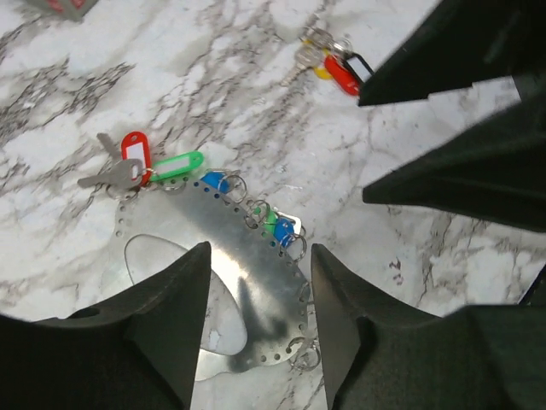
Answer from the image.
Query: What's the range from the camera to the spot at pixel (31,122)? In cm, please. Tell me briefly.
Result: Depth: 27.0 cm.
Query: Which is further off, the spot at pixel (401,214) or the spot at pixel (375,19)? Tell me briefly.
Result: The spot at pixel (375,19) is the farther one.
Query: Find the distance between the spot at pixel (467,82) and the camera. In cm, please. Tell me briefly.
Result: That's 17.3 cm.
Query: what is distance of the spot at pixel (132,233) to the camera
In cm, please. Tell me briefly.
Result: Somewhere near 25.1 cm.
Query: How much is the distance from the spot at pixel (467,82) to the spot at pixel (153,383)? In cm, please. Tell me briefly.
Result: I get 19.3 cm.
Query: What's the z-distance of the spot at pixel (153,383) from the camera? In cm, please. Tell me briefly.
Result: Close to 7.6 cm.
